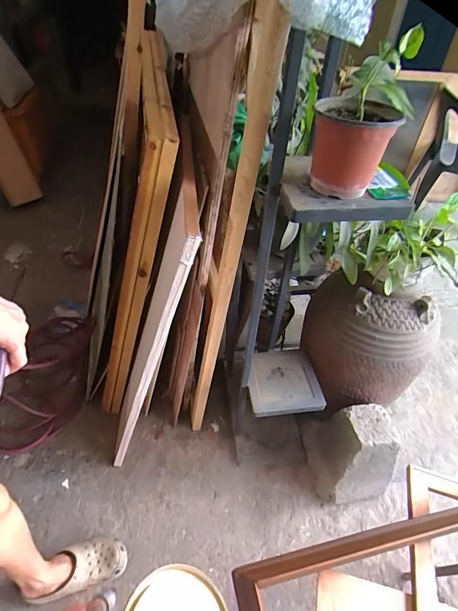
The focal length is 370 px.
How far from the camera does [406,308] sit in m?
0.953

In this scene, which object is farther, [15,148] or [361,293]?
[15,148]

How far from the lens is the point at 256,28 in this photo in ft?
1.972

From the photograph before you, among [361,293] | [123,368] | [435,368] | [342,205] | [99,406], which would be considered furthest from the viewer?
[435,368]

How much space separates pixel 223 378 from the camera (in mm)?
1435

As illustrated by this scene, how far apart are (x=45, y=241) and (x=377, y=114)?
1868mm

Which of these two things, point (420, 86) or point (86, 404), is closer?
point (86, 404)

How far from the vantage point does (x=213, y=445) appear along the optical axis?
1.259 m

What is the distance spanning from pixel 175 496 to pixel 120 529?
0.169 meters

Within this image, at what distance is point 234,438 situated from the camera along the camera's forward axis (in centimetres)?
126.7

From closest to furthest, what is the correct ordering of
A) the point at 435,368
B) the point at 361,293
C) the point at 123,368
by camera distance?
the point at 361,293
the point at 123,368
the point at 435,368

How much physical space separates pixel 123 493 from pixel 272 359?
2.012ft

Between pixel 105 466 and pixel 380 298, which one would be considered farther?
pixel 105 466

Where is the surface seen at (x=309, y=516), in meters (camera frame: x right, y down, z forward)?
(0.244, 0.637, 1.105)

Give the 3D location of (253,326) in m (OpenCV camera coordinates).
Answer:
(0.059, 0.049, 0.870)

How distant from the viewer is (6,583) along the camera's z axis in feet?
3.033

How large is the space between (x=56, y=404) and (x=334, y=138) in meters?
1.266

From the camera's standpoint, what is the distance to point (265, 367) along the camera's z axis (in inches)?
43.22

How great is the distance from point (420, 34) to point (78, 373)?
4.506ft

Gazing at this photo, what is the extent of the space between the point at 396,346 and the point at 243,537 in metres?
0.680

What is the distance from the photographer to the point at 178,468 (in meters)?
1.194

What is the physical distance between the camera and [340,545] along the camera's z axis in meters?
0.607

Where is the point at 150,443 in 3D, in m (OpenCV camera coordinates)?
(-0.265, 0.466, 1.235)
